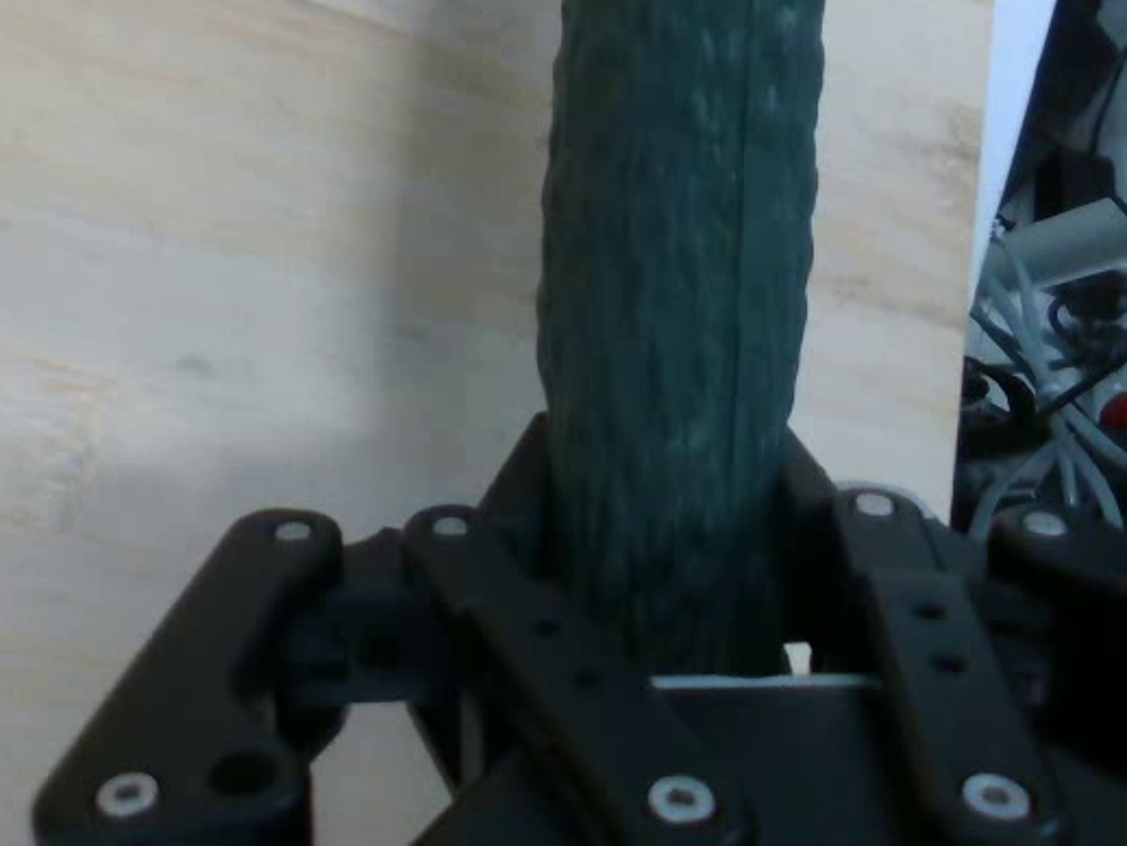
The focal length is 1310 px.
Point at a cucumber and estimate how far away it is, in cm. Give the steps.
Pixel: (682, 259)
Endpoints: (545, 217), (812, 239)
Size in pixels = sqrt((812 - 545)^2 + (239 - 217)^2) = 268 px
Real size ≈ 3.4 cm
Depth = focal length * real size / size in pixels = 1310 * 3.4 / 268 = 16.6 cm
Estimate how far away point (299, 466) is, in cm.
21.1
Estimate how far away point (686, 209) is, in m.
0.16
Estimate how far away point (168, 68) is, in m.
0.22
